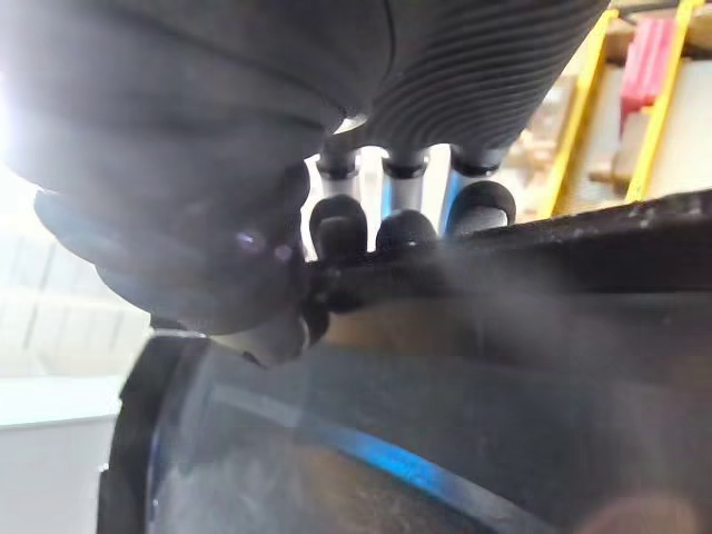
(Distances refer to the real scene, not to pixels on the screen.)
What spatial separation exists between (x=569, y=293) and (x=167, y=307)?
0.242 feet

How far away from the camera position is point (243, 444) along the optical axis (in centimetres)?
13.2

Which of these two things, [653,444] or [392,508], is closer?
[653,444]

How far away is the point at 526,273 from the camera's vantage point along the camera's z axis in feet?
0.20

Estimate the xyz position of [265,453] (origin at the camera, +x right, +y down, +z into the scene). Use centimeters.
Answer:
(-2.9, 6.2, 12.1)

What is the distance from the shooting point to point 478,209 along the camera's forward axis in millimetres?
100

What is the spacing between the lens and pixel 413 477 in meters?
0.08

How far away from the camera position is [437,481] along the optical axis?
0.239ft

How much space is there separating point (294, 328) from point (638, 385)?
0.215 ft

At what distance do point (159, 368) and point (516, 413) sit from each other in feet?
0.60

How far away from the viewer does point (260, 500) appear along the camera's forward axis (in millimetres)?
123

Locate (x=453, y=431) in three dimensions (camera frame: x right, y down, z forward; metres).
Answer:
(0.023, 0.032, 0.072)

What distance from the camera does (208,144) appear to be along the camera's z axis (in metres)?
0.04

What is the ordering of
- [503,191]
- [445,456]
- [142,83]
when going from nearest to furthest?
[142,83] → [445,456] → [503,191]

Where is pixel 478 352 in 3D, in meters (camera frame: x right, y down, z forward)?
(0.028, 0.015, 0.071)

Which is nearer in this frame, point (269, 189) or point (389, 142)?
point (269, 189)

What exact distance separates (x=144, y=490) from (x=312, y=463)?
0.473ft

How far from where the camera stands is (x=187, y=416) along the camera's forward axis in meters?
0.17

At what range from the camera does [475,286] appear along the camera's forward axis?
6.9 centimetres

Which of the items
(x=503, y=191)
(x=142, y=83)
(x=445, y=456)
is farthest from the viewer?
(x=503, y=191)

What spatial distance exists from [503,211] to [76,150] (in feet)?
0.33

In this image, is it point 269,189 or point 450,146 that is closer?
point 269,189
